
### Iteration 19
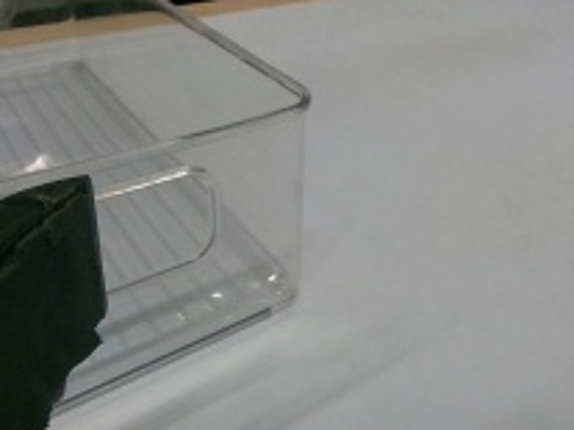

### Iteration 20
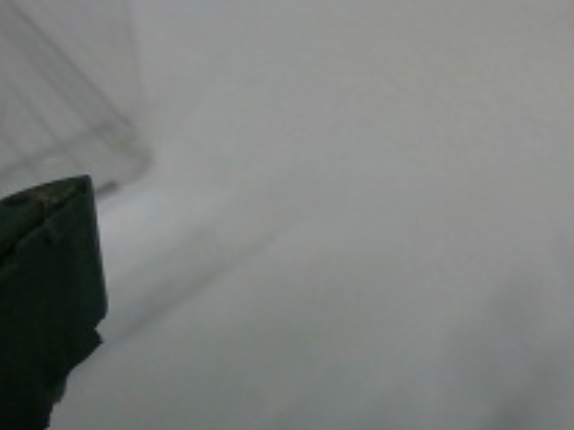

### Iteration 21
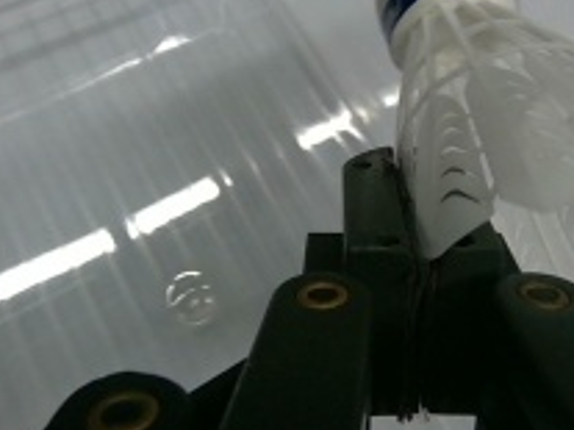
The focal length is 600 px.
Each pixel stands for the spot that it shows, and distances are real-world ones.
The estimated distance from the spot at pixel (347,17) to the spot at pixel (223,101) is 0.06 m.
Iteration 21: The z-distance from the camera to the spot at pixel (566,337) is 0.07 m.
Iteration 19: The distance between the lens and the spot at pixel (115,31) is 0.30 m.
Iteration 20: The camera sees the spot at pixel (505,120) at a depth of 0.20 m.
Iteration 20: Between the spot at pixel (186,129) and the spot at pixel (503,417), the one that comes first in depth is the spot at pixel (503,417).
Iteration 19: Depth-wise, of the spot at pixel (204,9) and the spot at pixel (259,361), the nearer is the spot at pixel (259,361).
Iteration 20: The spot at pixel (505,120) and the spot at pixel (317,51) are 0.07 m apart.
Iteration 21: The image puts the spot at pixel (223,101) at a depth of 0.20 m.
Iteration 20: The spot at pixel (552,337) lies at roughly 0.15 m from the camera.
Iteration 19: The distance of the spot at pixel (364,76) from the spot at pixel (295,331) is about 0.22 m.
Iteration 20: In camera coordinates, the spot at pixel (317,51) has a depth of 0.22 m.
